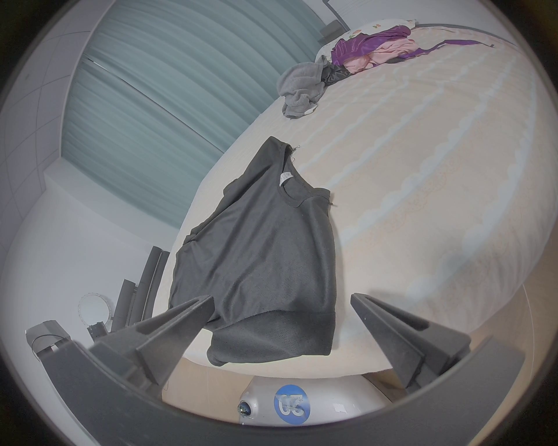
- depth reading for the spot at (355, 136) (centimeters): 19.6
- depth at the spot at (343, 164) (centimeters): 18.9
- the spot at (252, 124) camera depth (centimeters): 102.6
